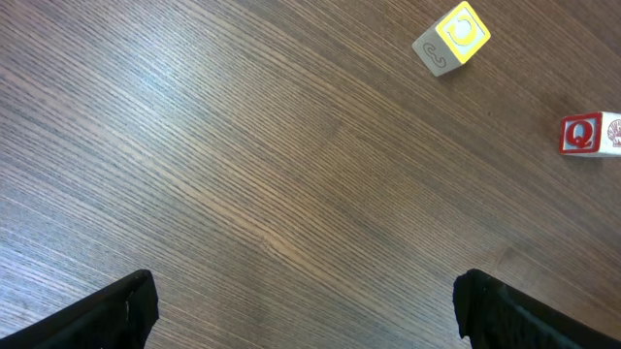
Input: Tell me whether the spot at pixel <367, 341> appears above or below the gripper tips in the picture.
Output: Below
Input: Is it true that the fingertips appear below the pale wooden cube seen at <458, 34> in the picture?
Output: Yes
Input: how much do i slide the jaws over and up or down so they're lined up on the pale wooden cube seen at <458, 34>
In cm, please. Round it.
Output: Right: 9 cm, then up: 7 cm
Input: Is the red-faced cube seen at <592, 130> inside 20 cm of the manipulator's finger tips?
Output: No
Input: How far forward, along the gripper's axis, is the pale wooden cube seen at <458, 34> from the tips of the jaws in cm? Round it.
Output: Around 15 cm
